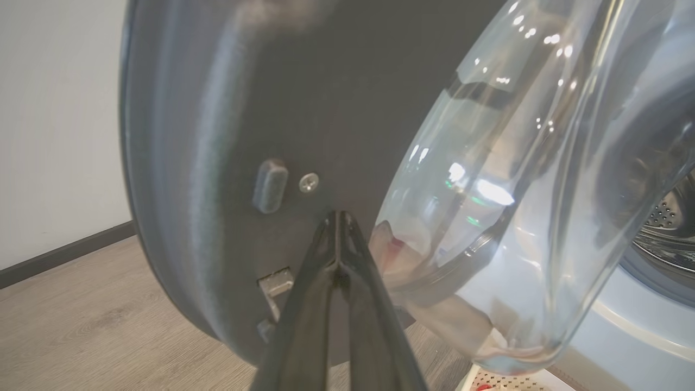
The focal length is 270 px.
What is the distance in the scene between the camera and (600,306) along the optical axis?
1.364 feet

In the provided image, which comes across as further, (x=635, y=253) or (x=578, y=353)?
(x=578, y=353)

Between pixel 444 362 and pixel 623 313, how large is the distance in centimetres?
32.1

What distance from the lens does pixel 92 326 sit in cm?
52.2

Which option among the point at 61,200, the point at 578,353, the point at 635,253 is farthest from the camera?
the point at 61,200

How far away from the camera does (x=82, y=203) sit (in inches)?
26.01

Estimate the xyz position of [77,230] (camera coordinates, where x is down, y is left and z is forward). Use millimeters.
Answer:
(111, 687, 662)

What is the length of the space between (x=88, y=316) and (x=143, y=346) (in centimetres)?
15.3

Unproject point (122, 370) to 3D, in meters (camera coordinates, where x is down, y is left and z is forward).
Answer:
(0.338, 0.409, 0.470)

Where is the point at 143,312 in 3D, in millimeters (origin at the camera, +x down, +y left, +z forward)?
(271, 438, 566)

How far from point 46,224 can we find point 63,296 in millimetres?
194

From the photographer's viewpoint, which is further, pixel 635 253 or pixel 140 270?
pixel 140 270

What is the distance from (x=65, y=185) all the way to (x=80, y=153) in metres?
0.102

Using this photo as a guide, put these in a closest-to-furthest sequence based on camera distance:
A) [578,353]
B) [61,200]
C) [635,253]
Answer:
[635,253], [578,353], [61,200]

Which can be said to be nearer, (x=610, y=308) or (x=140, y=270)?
(x=610, y=308)

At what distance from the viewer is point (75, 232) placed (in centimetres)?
66.0

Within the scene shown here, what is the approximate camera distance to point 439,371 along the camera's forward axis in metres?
0.529

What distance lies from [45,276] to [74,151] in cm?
30.6

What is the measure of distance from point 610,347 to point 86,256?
44.40 inches

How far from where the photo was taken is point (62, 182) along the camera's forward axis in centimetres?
61.2

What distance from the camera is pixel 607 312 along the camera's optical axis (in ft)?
1.350

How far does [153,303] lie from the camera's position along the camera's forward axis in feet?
1.917

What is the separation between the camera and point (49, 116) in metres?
0.501
